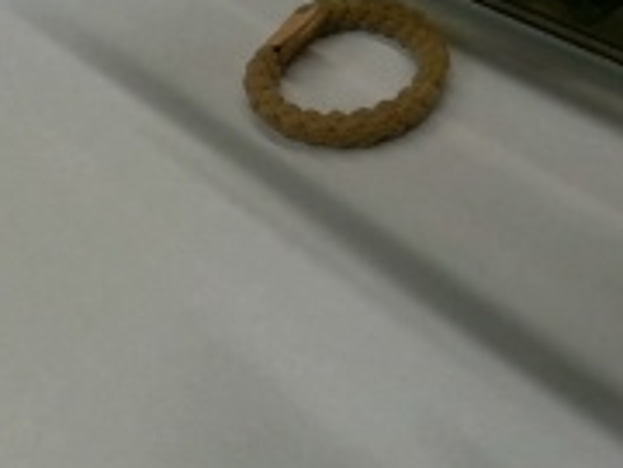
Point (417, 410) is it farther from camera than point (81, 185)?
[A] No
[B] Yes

[A]

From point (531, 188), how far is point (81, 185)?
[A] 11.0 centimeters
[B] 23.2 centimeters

[A]

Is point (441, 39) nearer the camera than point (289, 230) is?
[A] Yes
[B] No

[B]

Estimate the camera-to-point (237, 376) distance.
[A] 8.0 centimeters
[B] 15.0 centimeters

[B]

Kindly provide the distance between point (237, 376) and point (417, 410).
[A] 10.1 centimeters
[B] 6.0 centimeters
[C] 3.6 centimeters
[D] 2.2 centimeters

[C]

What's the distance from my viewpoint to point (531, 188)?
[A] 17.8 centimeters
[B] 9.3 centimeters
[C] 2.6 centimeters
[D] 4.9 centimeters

[A]

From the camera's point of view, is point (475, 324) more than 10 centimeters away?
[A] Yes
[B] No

[A]

